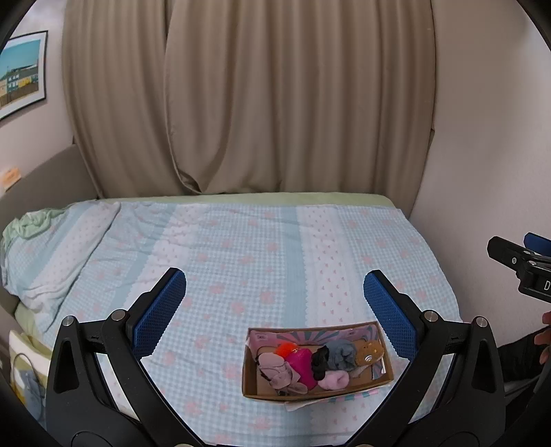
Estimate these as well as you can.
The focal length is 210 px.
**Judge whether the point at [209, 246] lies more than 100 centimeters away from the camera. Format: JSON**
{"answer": false}

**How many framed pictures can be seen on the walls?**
There is one framed picture in view.

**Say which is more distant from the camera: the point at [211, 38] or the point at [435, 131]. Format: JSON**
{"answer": "point at [435, 131]"}

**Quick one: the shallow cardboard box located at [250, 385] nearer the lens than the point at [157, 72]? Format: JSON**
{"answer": true}

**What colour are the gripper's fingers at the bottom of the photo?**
The gripper's fingers are black.

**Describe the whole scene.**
A robot gripper is held over a bed with a pale, lightly striped cover, and an open box of rolled or bundled cloth items sits on it. Tall curtains hang behind the bed, with a framed picture on the wall to the left. At the right edge, part of another dark mechanical device and someone's fingers can be seen.

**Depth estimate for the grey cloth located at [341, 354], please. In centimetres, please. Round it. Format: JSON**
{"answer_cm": 41}

